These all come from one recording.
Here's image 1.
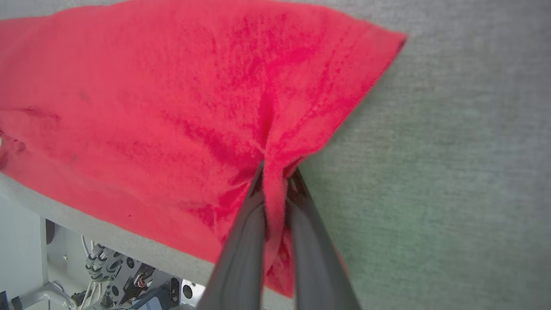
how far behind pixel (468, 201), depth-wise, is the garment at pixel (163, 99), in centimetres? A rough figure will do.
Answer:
3
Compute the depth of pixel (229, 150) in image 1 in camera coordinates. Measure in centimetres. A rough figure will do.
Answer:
10
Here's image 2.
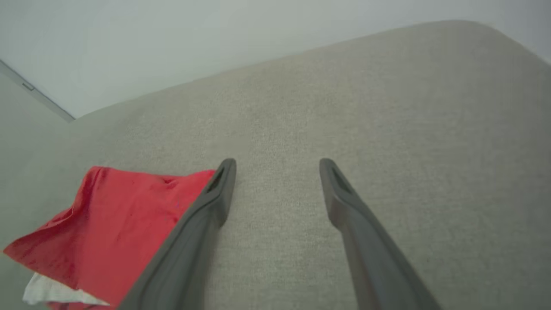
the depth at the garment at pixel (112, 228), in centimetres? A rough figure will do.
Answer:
24
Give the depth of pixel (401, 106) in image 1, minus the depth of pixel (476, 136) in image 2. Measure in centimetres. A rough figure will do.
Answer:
-12
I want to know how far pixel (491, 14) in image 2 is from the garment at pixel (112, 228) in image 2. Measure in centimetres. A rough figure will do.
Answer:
89
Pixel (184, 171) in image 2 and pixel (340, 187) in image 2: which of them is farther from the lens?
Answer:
pixel (184, 171) in image 2
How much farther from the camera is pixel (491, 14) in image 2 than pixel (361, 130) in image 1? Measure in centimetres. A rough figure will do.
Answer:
40
